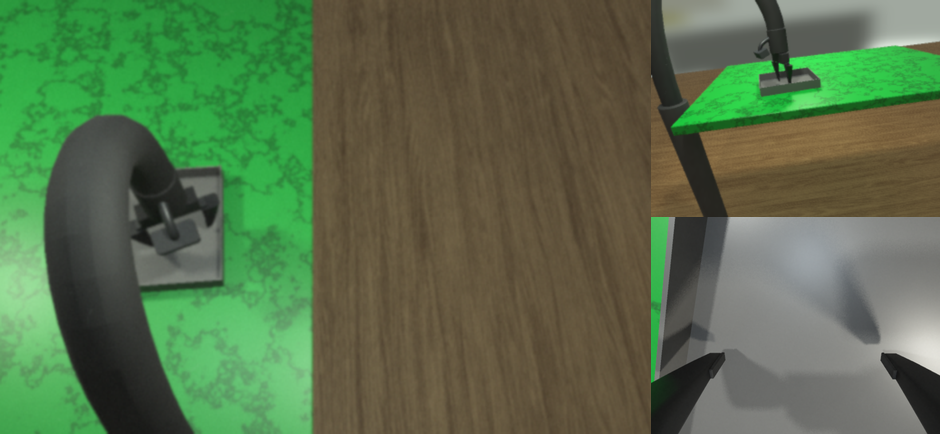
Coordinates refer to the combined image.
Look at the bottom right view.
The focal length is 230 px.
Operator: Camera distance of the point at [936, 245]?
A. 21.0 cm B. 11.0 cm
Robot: B
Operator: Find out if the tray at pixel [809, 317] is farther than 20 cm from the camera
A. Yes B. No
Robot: B
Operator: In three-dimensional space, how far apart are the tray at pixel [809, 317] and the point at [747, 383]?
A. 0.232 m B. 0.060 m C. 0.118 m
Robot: B
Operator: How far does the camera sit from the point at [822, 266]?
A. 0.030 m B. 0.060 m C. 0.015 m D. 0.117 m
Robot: D
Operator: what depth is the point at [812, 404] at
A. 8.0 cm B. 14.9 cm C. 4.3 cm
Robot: B
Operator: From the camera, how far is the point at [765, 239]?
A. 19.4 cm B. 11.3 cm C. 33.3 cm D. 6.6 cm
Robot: B
